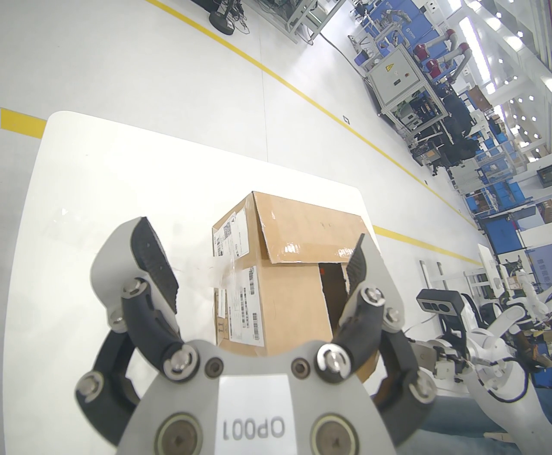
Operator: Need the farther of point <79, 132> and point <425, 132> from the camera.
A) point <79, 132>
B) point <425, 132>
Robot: B
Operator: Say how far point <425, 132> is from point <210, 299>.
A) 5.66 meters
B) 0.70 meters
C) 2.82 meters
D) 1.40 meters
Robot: A
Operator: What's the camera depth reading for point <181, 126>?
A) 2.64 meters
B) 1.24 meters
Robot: B
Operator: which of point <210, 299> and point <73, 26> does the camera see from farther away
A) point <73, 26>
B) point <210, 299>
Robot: A
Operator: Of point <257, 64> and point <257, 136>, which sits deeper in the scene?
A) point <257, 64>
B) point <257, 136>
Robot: A
